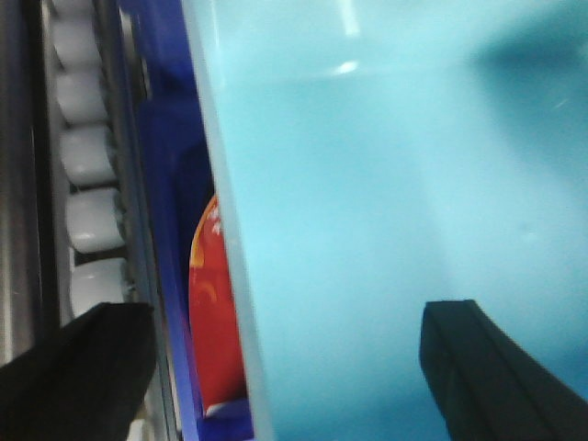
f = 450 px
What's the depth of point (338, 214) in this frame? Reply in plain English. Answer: In camera coordinates, point (338, 214) has a depth of 230 millimeters.
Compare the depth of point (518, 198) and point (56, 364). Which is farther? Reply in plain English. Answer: Looking at point (518, 198) and point (56, 364), the one further back is point (518, 198).
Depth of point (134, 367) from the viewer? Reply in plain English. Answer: Point (134, 367) lies at roughly 104 millimeters from the camera.
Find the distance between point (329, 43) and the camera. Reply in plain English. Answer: Point (329, 43) sits 234 millimeters from the camera.
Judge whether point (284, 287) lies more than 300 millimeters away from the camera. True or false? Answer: False.
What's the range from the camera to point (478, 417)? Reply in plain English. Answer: In this image, the depth of point (478, 417) is roughly 77 millimeters.
